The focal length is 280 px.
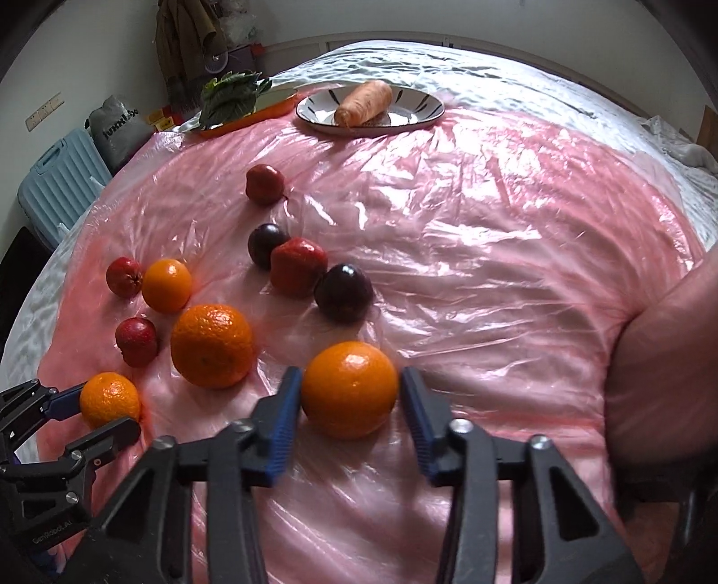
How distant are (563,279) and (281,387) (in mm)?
170

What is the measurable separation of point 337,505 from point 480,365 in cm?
8.8

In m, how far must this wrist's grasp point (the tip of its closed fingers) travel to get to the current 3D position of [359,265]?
0.061

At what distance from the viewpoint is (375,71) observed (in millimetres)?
415

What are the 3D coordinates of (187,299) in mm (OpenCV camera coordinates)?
(-112, -1, 166)

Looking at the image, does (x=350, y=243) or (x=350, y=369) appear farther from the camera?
(x=350, y=243)

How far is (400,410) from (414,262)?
3.13 inches

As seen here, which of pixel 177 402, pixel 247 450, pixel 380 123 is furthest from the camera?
pixel 380 123

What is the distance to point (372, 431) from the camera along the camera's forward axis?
10.4 cm

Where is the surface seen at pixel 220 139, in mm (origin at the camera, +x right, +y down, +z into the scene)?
(-164, -203, 276)

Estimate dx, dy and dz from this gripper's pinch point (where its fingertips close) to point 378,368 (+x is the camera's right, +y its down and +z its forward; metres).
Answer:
(0.009, -0.011, -0.026)

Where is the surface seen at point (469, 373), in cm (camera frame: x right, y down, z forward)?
(5.4, 3.3, 11.5)

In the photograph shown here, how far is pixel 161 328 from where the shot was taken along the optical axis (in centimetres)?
15.7

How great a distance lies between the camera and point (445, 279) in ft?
0.465

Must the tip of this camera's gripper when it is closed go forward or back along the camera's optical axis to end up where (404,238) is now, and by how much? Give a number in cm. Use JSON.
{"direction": "forward", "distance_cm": 2.9}

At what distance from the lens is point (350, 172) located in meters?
0.203

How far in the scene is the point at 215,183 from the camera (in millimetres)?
219

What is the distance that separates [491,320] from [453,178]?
0.118 meters

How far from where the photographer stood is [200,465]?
6.1cm

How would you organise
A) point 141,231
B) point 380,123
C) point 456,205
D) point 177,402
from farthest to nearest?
1. point 380,123
2. point 141,231
3. point 456,205
4. point 177,402

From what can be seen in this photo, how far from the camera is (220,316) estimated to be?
4.85 inches

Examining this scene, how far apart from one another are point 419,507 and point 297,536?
0.050 meters

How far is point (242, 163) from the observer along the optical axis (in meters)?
0.232

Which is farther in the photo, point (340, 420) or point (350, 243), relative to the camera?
point (350, 243)

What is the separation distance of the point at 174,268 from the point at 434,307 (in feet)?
0.541

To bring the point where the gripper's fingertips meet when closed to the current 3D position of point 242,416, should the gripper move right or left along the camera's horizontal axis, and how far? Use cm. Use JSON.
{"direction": "left", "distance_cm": 5.3}

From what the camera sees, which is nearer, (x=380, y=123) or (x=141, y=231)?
(x=141, y=231)
